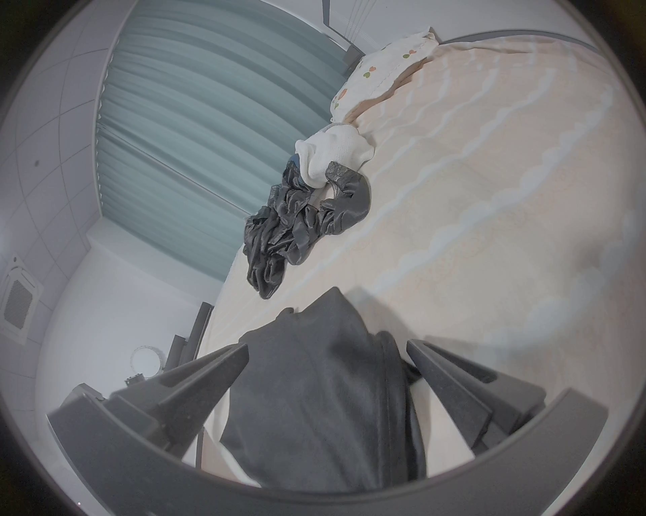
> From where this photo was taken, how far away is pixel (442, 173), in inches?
5 inches
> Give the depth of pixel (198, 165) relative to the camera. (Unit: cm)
132 centimeters
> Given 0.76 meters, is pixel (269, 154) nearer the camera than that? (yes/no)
No
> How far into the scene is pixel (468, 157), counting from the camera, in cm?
11 centimeters
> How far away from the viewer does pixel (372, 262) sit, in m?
0.15 meters
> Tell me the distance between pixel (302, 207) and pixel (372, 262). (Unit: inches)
8 inches
